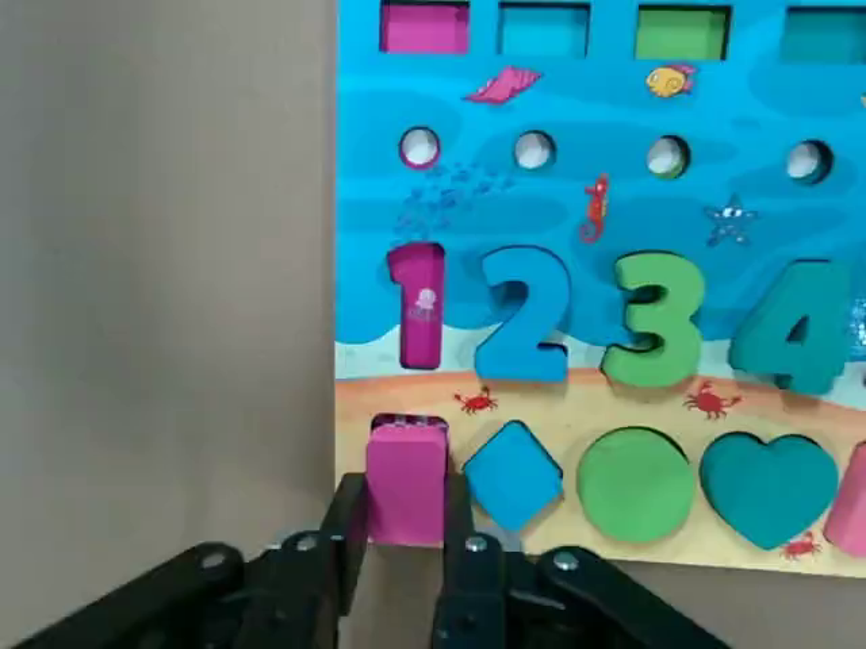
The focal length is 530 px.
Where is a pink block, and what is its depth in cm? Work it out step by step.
Position in the image: (407, 456)
Opposite edges: (407, 426), (407, 544)
Size in pixels = 544 - 426 = 118 px
Physical size ≈ 3.4 cm
Depth = focal length × physical size / size in pixels = 530 × 3.4 / 118 = 15.3 cm
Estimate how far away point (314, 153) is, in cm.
15.7
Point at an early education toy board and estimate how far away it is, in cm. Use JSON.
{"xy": [602, 199], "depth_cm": 15.1}
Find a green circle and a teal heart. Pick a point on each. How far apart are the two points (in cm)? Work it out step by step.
Green circle: pixel (636, 480), depth ≈ 16.0 cm
Teal heart: pixel (771, 490), depth ≈ 15.7 cm
Offset in the image plane ≈ 4.0 cm
Depth offset = 16.0 - 15.7 = 0.3 cm
Distance = √(offset in the image plane² + depth offset²) = √(4.0² + 0.3²) = 4.0 cm
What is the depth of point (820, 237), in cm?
14.9
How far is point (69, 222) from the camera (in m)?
0.166
